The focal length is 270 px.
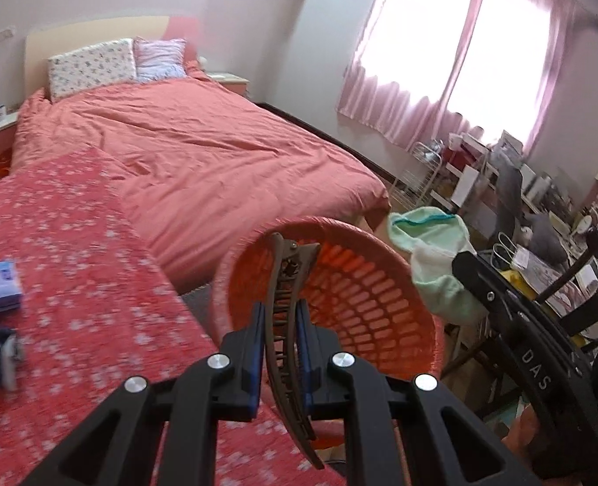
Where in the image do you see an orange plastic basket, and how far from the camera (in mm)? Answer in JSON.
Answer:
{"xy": [371, 305], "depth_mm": 403}

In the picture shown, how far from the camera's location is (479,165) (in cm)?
146.0

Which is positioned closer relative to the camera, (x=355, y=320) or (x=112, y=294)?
(x=112, y=294)

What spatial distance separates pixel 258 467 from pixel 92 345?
15.7cm

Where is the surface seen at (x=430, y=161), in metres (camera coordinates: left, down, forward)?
(-0.943, -0.575, 1.709)

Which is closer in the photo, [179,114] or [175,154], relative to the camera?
[175,154]

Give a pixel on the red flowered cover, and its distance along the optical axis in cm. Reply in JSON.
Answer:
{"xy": [85, 288], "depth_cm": 18.7}

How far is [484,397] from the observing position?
2.939 feet

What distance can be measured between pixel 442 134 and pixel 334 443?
2242 millimetres

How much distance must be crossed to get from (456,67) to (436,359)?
2.202m

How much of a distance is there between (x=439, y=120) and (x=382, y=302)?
6.565 ft

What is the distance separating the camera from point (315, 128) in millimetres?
2656

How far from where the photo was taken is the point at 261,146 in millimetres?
1068

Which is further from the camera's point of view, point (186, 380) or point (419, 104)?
point (419, 104)

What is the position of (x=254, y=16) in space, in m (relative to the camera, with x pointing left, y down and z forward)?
(0.397, -2.270, 1.977)

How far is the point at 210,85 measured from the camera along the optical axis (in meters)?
1.635

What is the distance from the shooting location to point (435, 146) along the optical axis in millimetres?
1669

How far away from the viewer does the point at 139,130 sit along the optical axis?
0.951 metres

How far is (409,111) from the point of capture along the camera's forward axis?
74.86 inches
